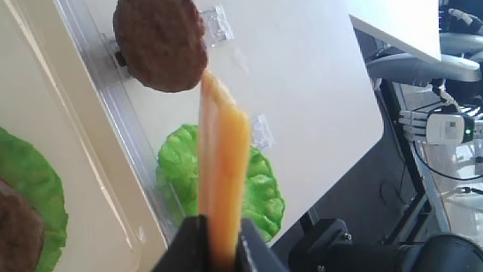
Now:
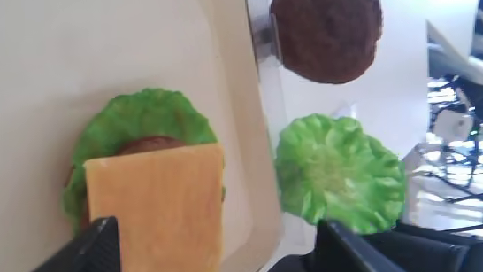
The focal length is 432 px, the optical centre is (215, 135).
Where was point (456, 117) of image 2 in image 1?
[447, 119]
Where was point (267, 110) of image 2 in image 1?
[121, 128]
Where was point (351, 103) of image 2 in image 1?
[262, 114]
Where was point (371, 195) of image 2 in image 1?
[254, 198]
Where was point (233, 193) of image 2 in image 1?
[107, 220]
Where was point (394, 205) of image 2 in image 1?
[276, 204]
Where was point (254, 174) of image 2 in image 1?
[127, 197]
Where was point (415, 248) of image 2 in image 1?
[366, 255]
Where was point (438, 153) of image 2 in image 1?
[472, 167]
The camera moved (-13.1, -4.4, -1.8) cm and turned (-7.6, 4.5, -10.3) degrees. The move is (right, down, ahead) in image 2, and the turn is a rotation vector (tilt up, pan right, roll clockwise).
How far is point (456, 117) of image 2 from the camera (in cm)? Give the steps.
Same point in image 1: (447, 119)
Lens distortion: small
With the camera's turn undone = (447, 119) rotated by (7.6, -4.5, 10.3) degrees = (411, 101)
Disparity in x = 411 - 456 = -45 px
Pixels from centre = 411 - 215 = 196 px
Depth = (focal length * move right - pixels from centre * move ahead) / disparity = (432 * (-13.1) - 196 * (-1.8)) / (-45) = (-5659.2 - (-352.8)) / (-45) = -5306.4 / (-45) = 117.9 cm
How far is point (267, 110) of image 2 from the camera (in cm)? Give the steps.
Same point in image 1: (121, 128)
Lens distortion: small
With the camera's turn undone = (121, 128) rotated by (7.6, -4.5, 10.3) degrees = (91, 49)
Disparity in x = 91 - 267 = -176 px
Pixels from centre = 91 - 215 = -124 px
Depth = (focal length * move right - pixels from centre * move ahead) / disparity = (432 * (-13.1) - (-124) * (-1.8)) / (-176) = (-5659.2 - 223.2) / (-176) = -5882.4 / (-176) = 33.4 cm
